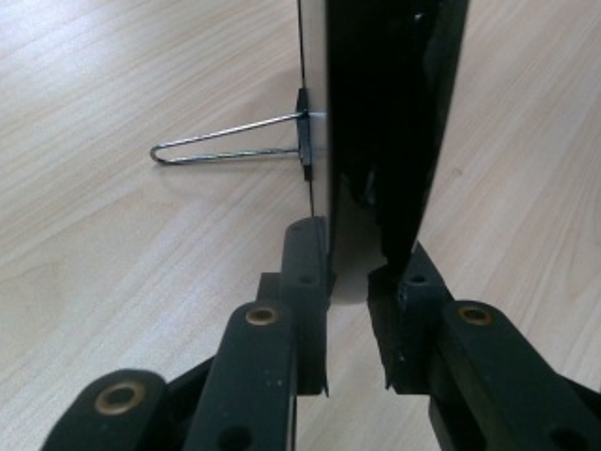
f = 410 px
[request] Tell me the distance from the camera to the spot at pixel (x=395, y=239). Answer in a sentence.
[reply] The spot at pixel (x=395, y=239) is at a depth of 7.2 cm.
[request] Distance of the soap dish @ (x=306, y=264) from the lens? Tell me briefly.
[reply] I don't see any soap dish in this image.
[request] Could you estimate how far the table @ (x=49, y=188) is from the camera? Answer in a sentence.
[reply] From the viewpoint of this photo, the table @ (x=49, y=188) is 18.2 cm away.
